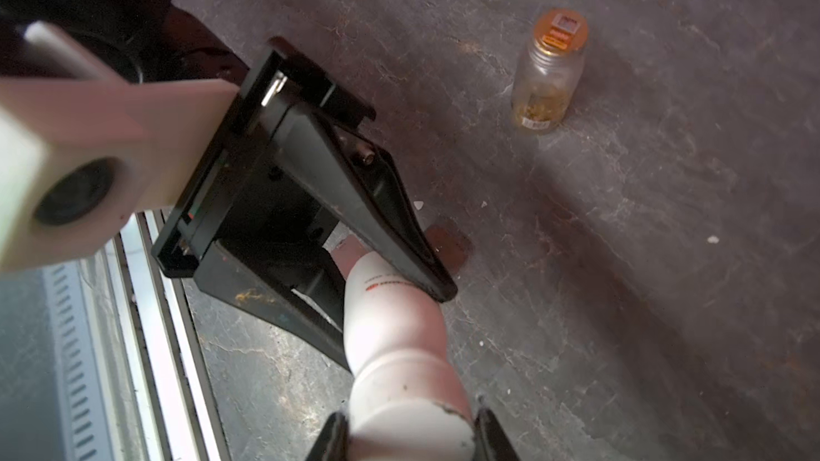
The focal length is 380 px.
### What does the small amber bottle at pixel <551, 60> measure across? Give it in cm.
4.9

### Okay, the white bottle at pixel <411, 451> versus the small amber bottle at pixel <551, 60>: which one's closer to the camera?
white bottle

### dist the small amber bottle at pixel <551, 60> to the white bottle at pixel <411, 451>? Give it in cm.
26.4

